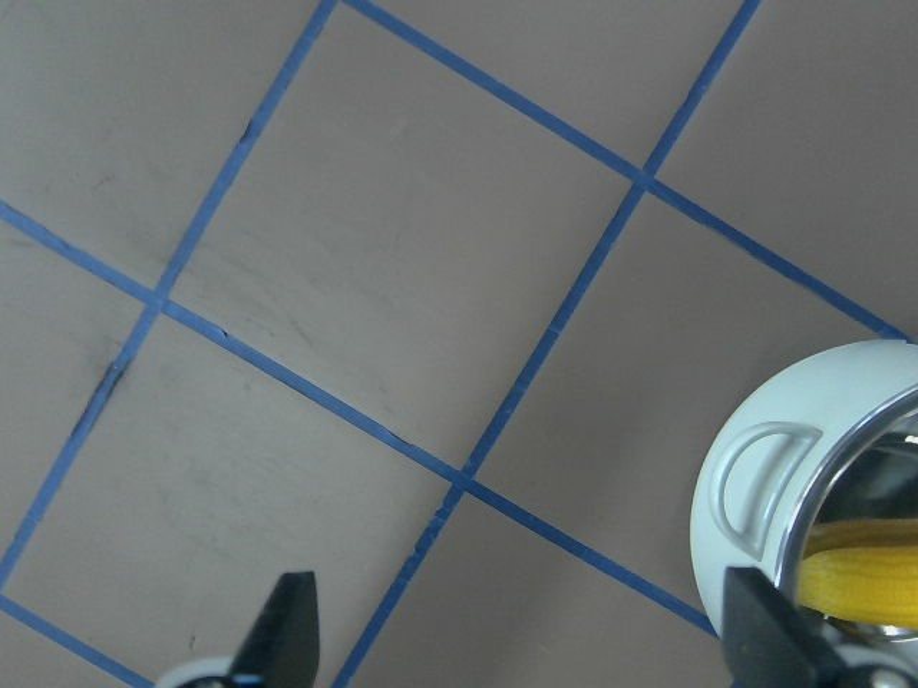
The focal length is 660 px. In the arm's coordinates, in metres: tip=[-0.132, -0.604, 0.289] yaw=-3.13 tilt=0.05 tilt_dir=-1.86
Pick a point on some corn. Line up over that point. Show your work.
Corn: at (852, 584)
Where the gripper would land: (474, 407)
Error right in the picture: about 0.211 m
Error up in the picture: about -0.089 m
Picture right, in the arm's axes = (cos(yaw), sin(yaw)) = (cos(-3.13), sin(-3.13)) = (-1.000, -0.012)
Picture up, in the arm's axes = (-sin(yaw), cos(yaw)) = (0.012, -1.000)
Move = error right * picture right + error up * picture up = 0.211 * (-1.000, -0.012) + (-0.089) * (0.012, -1.000) = (-0.212, 0.086) m
New position = tip + move = (-0.132, -0.604) + (-0.212, 0.086) = (-0.344, -0.518) m
Distance to move = sqrt((-0.212)^2 + 0.086^2) = 0.229 m
Lined up before the move (within 0.02 m)? 0.229 >= 0.02, so no
